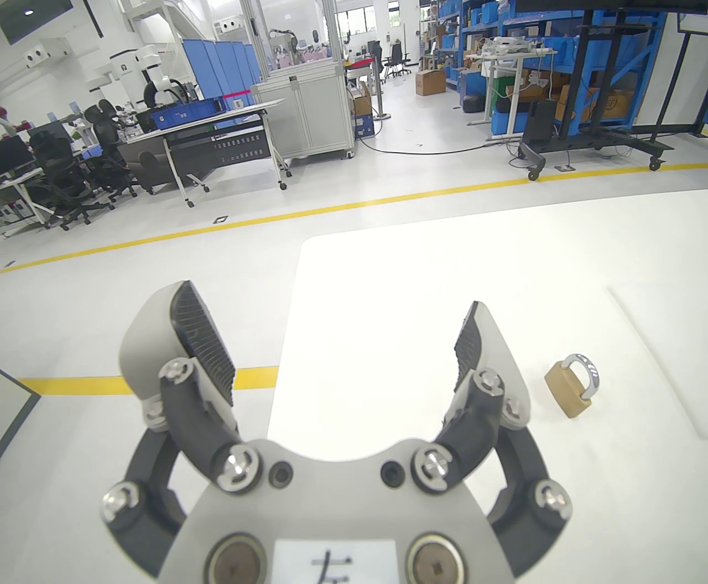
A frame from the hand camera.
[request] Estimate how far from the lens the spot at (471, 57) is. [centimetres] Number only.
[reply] 262.8
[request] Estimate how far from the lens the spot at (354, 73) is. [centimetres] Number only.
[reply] 339.9
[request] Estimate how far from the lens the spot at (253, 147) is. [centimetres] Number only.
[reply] 263.4
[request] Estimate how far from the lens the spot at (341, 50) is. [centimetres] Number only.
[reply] 244.0
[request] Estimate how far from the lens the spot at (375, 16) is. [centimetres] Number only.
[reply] 547.9
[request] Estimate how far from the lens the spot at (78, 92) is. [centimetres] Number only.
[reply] 371.9
